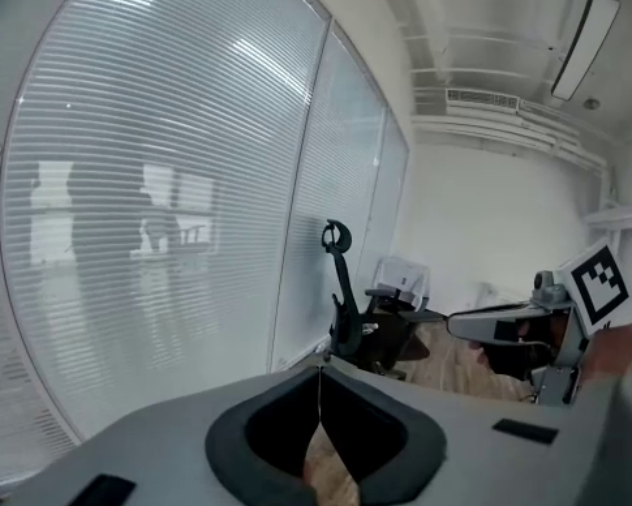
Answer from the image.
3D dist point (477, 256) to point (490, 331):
3.09 metres.
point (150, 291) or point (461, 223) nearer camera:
Point (150, 291).
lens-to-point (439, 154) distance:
2.59 metres.
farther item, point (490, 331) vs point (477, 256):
Point (477, 256).
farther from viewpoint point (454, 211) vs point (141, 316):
Point (454, 211).
